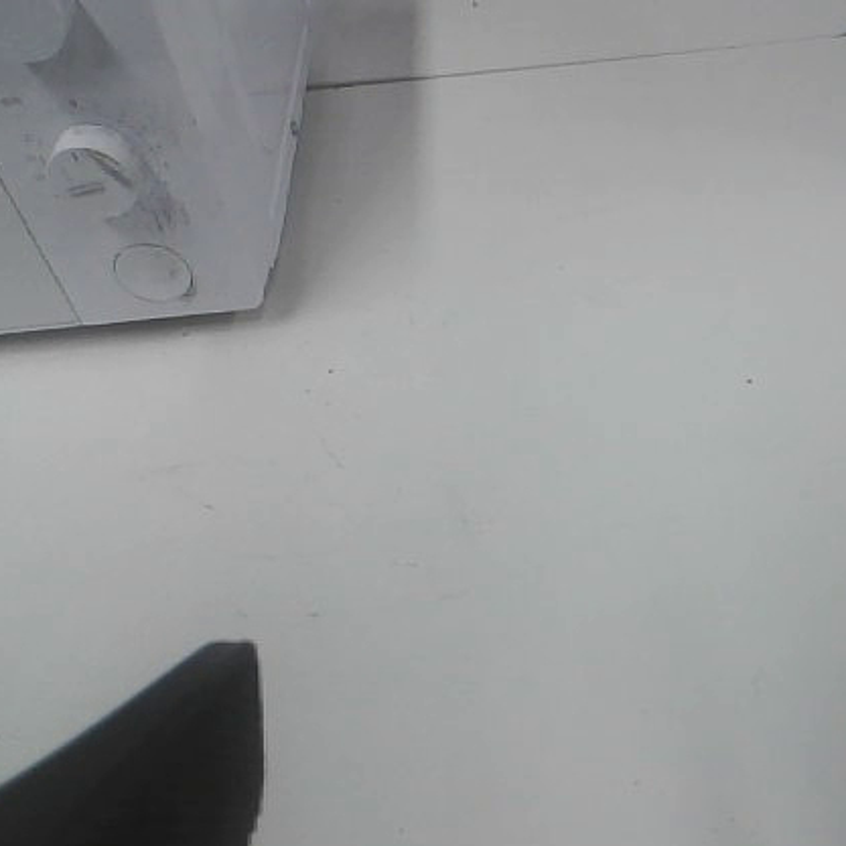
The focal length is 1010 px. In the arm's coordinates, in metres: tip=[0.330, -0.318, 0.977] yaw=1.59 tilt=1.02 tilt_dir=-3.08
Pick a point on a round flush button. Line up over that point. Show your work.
Round flush button: at (151, 272)
Going straight down, the gripper lands: below the image
Offset right in the image ~ -0.212 m
Offset up in the image ~ 0.321 m
Image right, in the arm's axes = (cos(yaw), sin(yaw)) = (cos(1.59), sin(1.59)) = (-0.019, 1.000)
Image up, in the arm's axes = (-sin(yaw), cos(yaw)) = (-1.000, -0.019)
Move = offset right * image right + offset up * image up = -0.212 * (-0.019, 1.000) + 0.321 * (-1.000, -0.019) = (-0.317, -0.218) m
New position = tip + move = (0.330, -0.318) + (-0.317, -0.218) = (0.013, -0.536) m
Distance to move = sqrt((-0.317)**2 + (-0.218)**2) = 0.385 m
Already lined up (within 0.02 m)? 0.385 >= 0.02, so no
